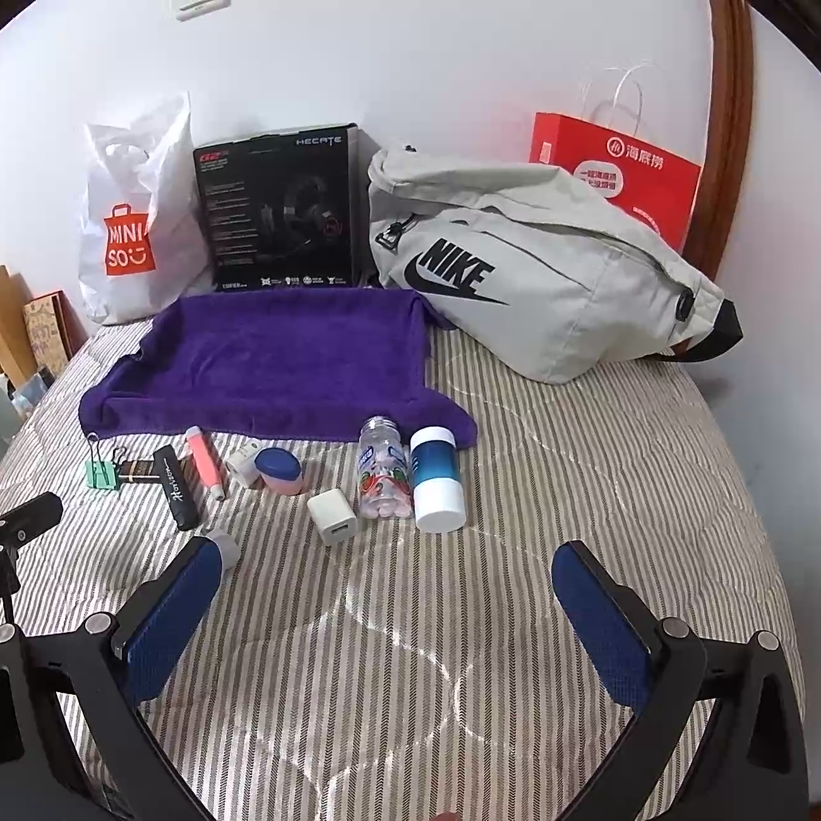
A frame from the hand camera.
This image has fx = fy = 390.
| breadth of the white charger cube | 28 millimetres |
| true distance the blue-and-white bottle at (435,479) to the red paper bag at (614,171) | 442 millimetres |
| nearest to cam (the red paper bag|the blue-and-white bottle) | the blue-and-white bottle |
